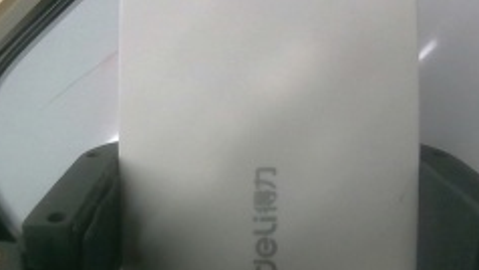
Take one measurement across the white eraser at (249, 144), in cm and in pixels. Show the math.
Actual size ≈ 6.2 cm
Edges: (119, 144), (417, 144)
Size in pixels = 417 - 119 = 298 px
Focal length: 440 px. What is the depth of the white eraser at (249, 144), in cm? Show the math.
Distance from the camera = focal length * actual size / size in pixels = 440 * 6.2 / 298 = 9.2 cm
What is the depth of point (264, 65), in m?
0.091
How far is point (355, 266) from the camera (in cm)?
9.0
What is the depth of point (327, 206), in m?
0.090
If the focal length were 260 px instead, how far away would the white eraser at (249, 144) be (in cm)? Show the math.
Distance from the camera = focal length * actual size / size in pixels = 260 * 6.2 / 298 = 5.4 cm
